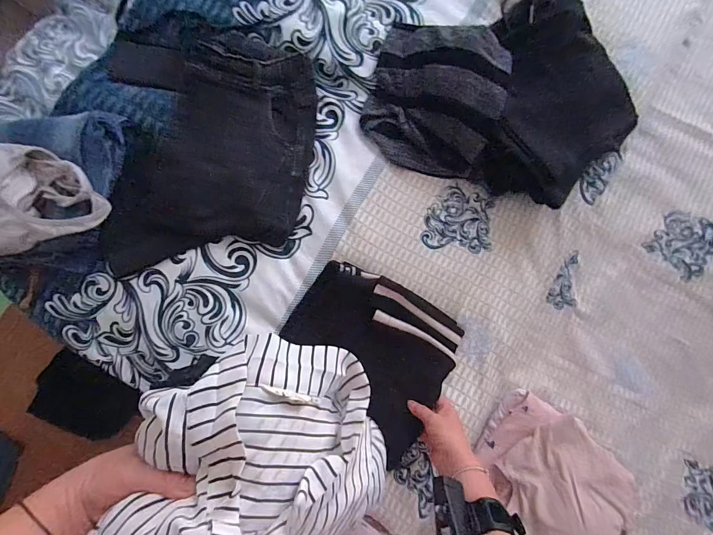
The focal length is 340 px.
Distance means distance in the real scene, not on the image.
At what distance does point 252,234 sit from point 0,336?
46.19 inches

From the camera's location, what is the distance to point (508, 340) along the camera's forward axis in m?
0.602

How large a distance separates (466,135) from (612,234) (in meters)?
0.372

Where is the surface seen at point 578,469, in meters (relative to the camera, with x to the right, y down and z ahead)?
(0.357, 0.326, 0.554)

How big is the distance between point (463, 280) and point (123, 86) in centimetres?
67.8

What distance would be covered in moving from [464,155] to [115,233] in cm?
59.0

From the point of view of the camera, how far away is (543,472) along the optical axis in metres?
0.554

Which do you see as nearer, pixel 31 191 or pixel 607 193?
pixel 31 191

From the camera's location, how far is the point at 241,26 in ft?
1.959

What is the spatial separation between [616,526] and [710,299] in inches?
18.90

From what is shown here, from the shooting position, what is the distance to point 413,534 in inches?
21.33

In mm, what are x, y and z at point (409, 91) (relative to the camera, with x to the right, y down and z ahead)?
(89, -296, 579)

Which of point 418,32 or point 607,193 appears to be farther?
point 607,193

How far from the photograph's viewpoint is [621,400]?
0.666 meters

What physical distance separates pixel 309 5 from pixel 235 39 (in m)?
0.143

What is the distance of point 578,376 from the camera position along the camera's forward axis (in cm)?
66.1

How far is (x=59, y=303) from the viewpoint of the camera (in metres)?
0.566

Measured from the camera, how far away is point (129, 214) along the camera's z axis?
556 millimetres

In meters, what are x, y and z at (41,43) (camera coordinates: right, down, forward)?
(-0.557, -0.396, 0.609)

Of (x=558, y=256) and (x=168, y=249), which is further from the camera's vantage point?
(x=558, y=256)

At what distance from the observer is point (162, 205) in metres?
0.557
